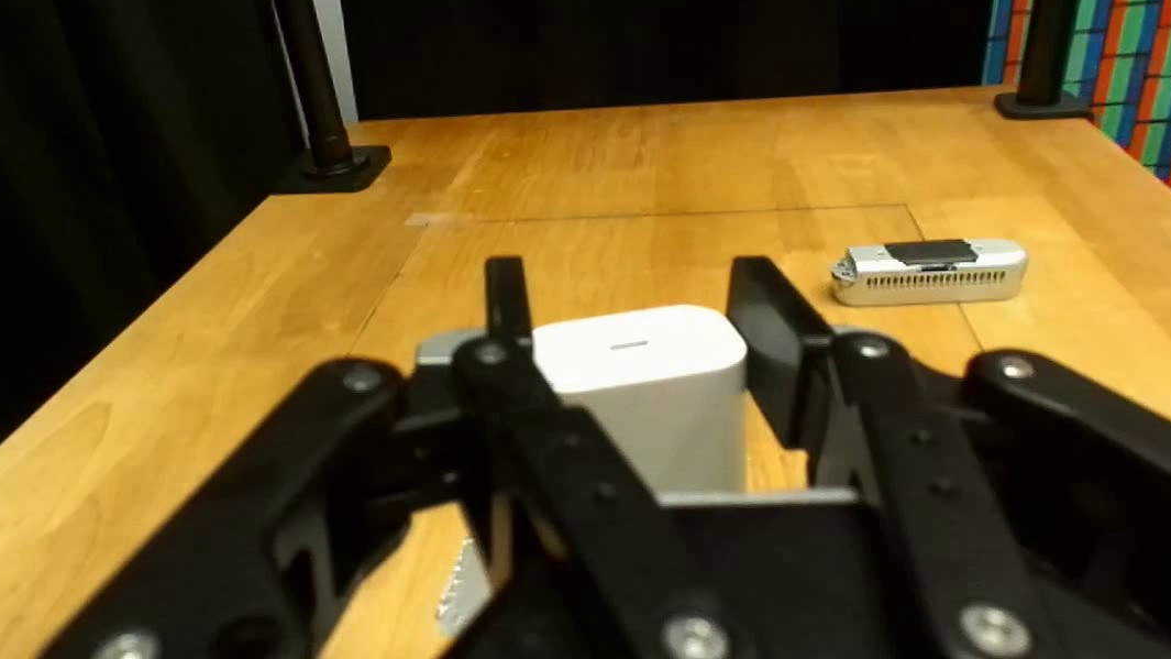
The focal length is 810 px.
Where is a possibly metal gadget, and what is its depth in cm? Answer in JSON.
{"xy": [962, 270], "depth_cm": 40.0}
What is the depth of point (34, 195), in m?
0.544
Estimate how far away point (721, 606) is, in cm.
7.0
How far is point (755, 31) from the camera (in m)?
0.709
